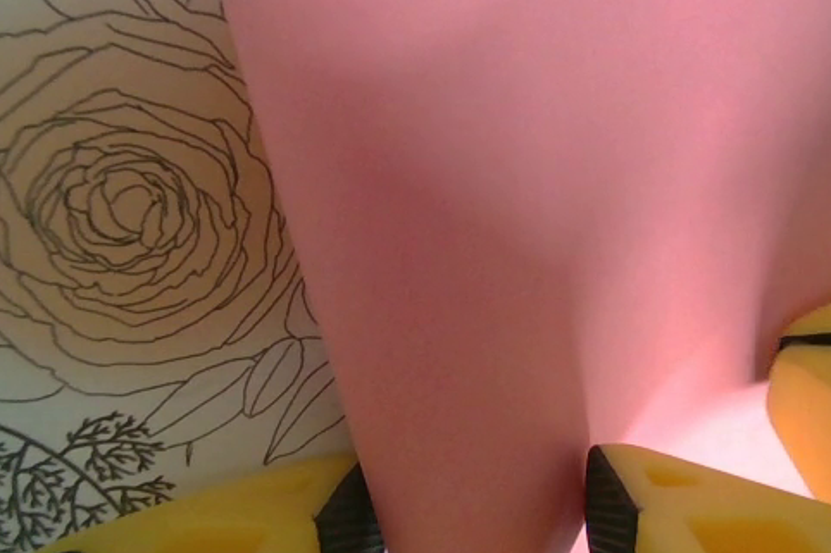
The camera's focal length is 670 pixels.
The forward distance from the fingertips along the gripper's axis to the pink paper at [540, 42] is 0.012 metres.
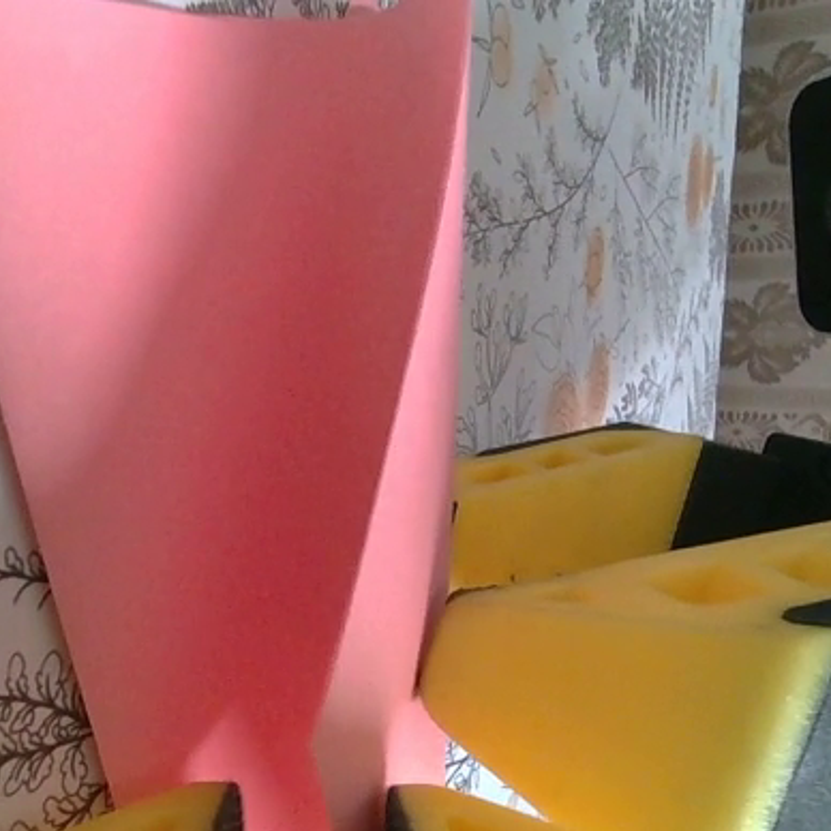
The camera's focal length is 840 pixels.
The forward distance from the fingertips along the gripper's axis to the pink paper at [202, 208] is 0.018 metres.
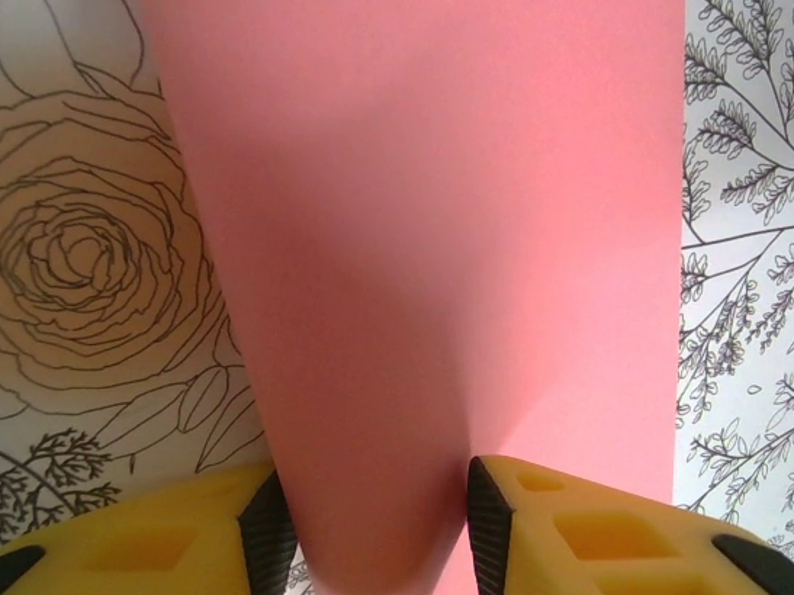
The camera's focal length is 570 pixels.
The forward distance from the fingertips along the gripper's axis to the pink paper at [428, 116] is 0.013 metres.
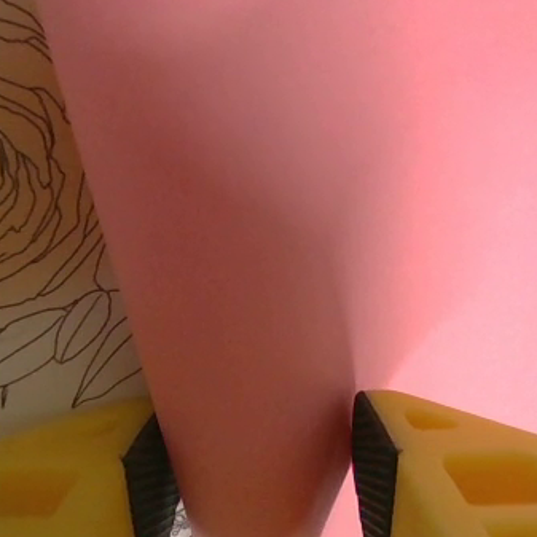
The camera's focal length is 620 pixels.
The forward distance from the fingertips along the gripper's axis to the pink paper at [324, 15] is 0.013 metres.
